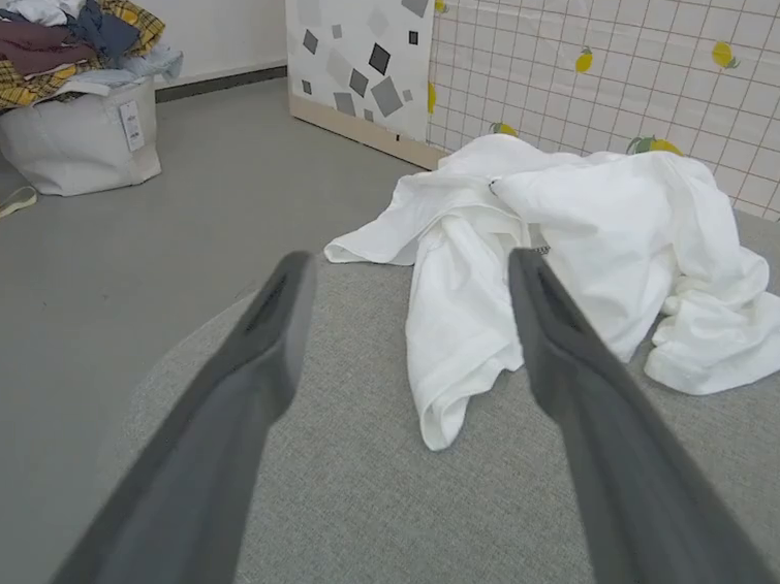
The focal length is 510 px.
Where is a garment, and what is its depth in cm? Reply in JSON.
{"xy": [37, 45], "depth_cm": 101.9}
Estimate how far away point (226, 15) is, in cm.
181.1
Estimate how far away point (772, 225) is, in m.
0.45
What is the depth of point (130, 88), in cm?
118.5
